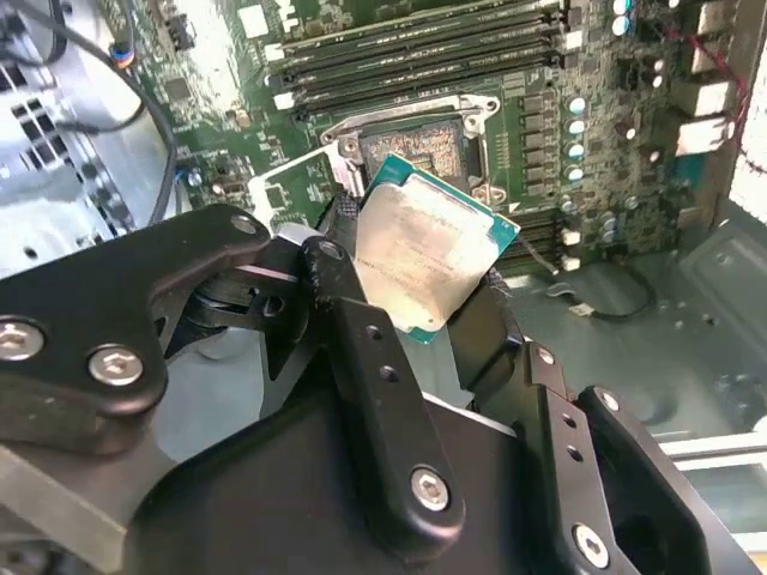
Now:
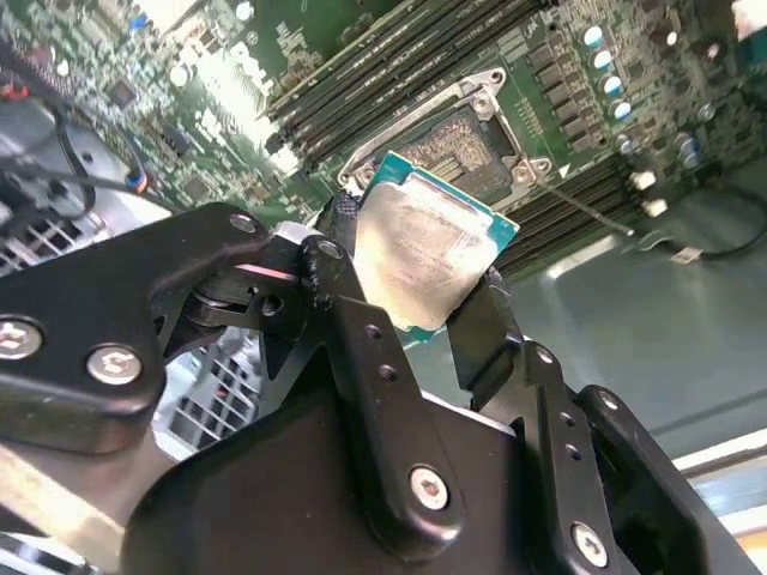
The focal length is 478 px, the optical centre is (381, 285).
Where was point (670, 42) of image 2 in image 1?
[628, 136]
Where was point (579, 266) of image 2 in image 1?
hidden
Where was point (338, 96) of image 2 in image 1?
[353, 62]
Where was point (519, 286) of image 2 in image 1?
hidden
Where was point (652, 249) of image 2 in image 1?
[556, 297]
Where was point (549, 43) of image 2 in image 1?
[542, 96]
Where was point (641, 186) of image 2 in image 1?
[568, 242]
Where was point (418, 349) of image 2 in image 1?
hidden
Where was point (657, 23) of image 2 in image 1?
[624, 117]
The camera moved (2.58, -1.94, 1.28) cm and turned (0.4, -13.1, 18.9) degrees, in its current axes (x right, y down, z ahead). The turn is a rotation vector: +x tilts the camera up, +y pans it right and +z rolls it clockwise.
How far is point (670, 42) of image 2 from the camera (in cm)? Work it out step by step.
Match in image 1: (628, 136)
Lens distortion: small
Corrected for the turn = (628, 136) rotated by (-0.4, 13.1, -18.9) degrees = (709, 16)
Disparity in x = 709 - 670 = 39 px
Pixels from centre = 709 - 381 = 328 px
Depth = (focal length * move right - pixels from centre * move ahead) / disparity = (478 * 2.58 - 328 * 1.28) / 39 = (1233.24 - 419.84) / 39 = 813.4 / 39 = 20.9 cm
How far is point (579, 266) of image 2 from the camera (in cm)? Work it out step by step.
Match in image 1: hidden, so can't triangulate
Estimated depth ~ 29.0 cm
